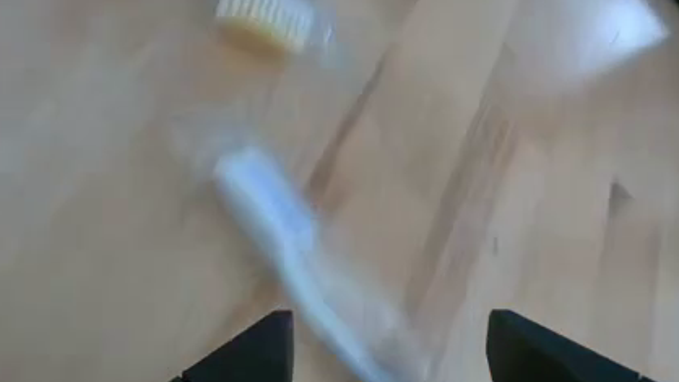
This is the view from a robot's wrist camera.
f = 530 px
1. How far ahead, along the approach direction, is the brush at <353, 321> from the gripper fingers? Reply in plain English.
For the fingertips to be even with the brush at <353, 321>, the arm must advance 4.3 centimetres.
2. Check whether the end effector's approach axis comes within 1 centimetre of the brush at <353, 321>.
No
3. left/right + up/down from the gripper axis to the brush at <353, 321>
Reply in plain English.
In the tool frame, pointing the fingers straight at the brush at <353, 321> calls for a shift of 0.6 centimetres left and 2.3 centimetres down.
